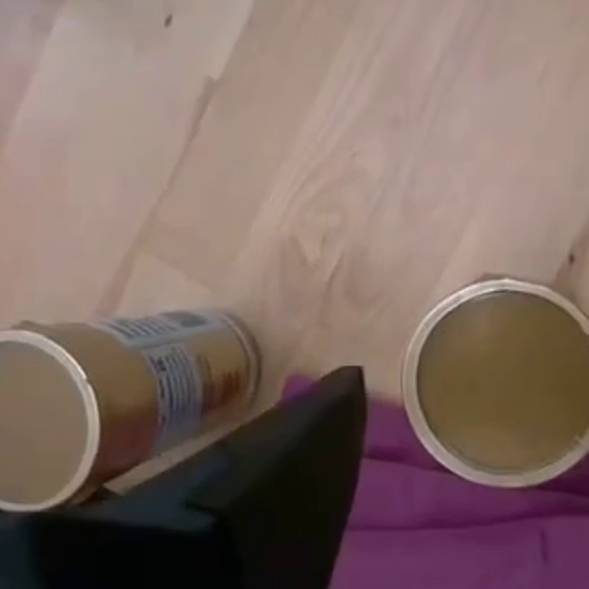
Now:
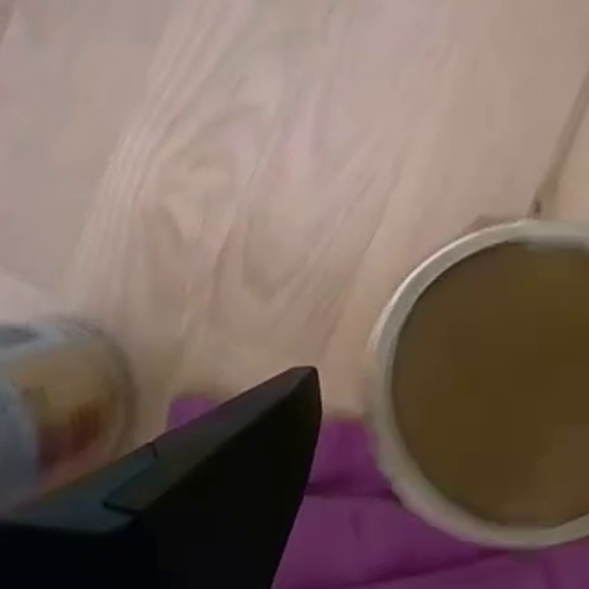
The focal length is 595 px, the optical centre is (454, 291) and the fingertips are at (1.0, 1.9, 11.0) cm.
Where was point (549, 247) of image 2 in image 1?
[524, 296]
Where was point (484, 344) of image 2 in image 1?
[478, 355]
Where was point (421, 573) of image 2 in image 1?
[449, 527]
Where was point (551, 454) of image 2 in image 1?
[516, 428]
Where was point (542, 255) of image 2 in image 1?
[519, 301]
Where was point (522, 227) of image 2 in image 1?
[508, 282]
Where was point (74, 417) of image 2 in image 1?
[224, 380]
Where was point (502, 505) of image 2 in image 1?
[484, 455]
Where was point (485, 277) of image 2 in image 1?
[481, 313]
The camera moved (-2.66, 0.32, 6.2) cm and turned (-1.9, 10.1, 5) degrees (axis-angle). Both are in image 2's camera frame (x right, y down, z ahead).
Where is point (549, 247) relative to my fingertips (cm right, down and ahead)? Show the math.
Match in image 1: (524, 296)
Lens distortion: small
Without the rotation = (524, 296) rotated by (1.9, -10.1, -5) degrees = (418, 275)
Parallax in x = 418 - 549 = -131 px
Pixels from centre = 418 - 454 = -36 px
Depth = (focal length * move right - pixels from centre * move ahead) / parallax = (595 * (-2.66) - (-36) * 6.2) / (-131) = (-1582.7 - (-223.2)) / (-131) = -1359.5 / (-131) = 10.4 cm
Right of the camera = (x - centre x) * depth / focal length = (549 - 454) * 10.4 / 595 = 1.7 cm
Down from the camera = (y - centre y) * depth / focal length = (247 - 291) * 10.4 / 595 = -0.8 cm
From the fingertips = (right, down, depth) - fingertips = (1.7, -0.8, 10.4) - (1.0, 1.9, 11.0) = (0.7, -2.7, -0.6) cm
Between the fingers? no
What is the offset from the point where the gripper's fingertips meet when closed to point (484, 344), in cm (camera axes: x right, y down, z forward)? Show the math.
Match in image 1: (478, 355)
Lens distortion: small
Without the rotation = (478, 355) rotated by (1.9, -10.1, -5) degrees = (377, 338)
Parallax in x = 377 - 484 = -107 px
Pixels from centre = 377 - 454 = -77 px
Depth = (focal length * move right - pixels from centre * move ahead) / parallax = (595 * (-2.66) - (-77) * 6.2) / (-107) = (-1582.7 - (-477.4)) / (-107) = -1105.3 / (-107) = 10.3 cm
Right of the camera = (x - centre x) * depth / focal length = (484 - 454) * 10.3 / 595 = 0.5 cm
Down from the camera = (y - centre y) * depth / focal length = (344 - 291) * 10.3 / 595 = 0.9 cm
From the fingertips = (right, down, depth) - fingertips = (0.5, 0.9, 10.3) - (1.0, 1.9, 11.0) = (-0.5, -1.0, -0.7) cm
Between the fingers? maybe
